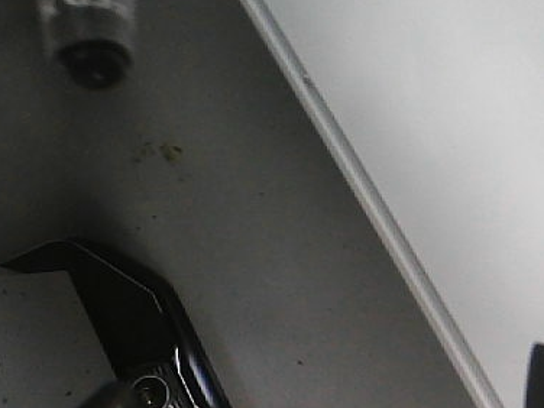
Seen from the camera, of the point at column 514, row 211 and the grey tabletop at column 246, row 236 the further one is the grey tabletop at column 246, row 236.
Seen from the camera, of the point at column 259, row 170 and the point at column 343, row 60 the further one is the point at column 259, row 170.
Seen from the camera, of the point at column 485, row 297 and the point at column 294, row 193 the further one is the point at column 294, row 193.
